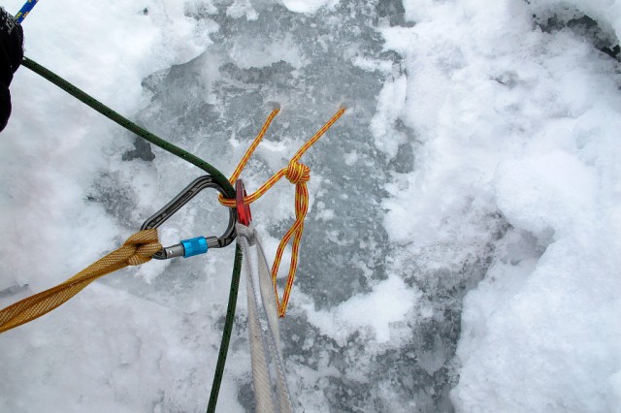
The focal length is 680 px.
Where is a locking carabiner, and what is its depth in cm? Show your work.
Position in the image: (197, 240)
Opposite edges: (160, 259), (221, 186)
Apparent span = √((221 − 160)² + (259 − 186)²) = 95 px
Physical span ≈ 10.3 cm
Depth = focal length × physical span / apparent span = 680 × 10.3 / 95 = 73.7 cm
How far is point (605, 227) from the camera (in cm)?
82.5
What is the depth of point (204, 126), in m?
1.01
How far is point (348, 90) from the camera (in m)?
1.03
